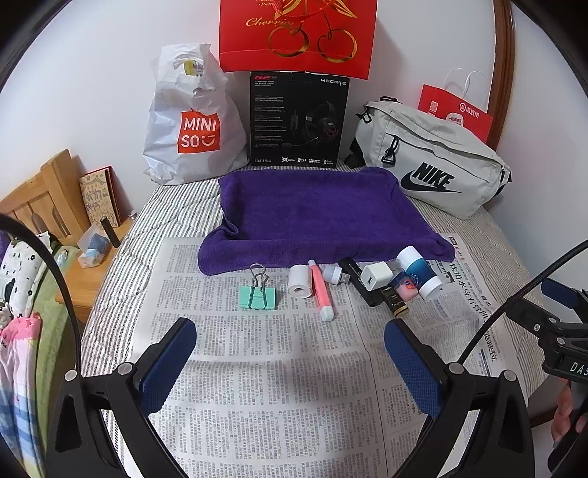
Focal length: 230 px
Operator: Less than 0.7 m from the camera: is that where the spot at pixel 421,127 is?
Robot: Yes
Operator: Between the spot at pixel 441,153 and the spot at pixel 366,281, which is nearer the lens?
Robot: The spot at pixel 366,281 is in front.
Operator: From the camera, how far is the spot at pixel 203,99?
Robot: I'd estimate 0.294 m.
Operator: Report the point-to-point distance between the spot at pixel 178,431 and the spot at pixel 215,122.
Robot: Around 0.459 m, point to point.
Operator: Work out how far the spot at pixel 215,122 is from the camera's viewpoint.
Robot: Estimated at 0.346 m.
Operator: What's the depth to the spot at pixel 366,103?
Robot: The spot at pixel 366,103 sits about 0.430 m away.
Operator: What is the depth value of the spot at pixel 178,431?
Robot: Maybe 0.148 m.
